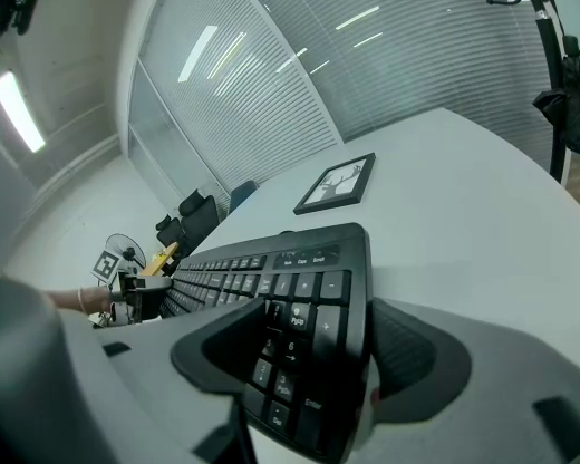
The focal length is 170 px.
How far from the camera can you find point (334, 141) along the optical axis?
0.692 m

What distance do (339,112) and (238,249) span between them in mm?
729

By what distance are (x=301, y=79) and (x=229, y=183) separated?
980 millimetres

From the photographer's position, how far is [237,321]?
82 mm

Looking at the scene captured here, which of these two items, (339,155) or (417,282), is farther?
(339,155)

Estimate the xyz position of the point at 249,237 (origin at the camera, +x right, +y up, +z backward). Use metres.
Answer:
(-0.105, -0.013, -0.431)

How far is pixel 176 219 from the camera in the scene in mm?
2675

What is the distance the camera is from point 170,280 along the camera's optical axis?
1.015ft

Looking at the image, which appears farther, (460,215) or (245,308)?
(460,215)

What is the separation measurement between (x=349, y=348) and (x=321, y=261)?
0.055 meters

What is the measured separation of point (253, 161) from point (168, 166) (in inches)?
54.71

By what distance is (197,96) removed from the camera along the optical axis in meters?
0.842

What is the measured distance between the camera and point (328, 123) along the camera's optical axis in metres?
0.628

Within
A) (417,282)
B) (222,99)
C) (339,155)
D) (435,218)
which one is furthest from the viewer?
(222,99)

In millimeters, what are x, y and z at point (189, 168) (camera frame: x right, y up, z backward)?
(-1016, 598, -1490)

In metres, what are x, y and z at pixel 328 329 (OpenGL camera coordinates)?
(0.021, -0.057, -0.089)

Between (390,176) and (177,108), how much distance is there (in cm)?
155.1

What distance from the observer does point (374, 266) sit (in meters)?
0.160

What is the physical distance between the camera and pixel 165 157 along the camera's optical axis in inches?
62.69

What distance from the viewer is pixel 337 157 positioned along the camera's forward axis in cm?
53.7

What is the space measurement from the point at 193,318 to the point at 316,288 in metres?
0.071

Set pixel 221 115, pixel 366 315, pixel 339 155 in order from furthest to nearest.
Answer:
1. pixel 221 115
2. pixel 339 155
3. pixel 366 315

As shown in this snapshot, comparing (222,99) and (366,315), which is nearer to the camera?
(366,315)
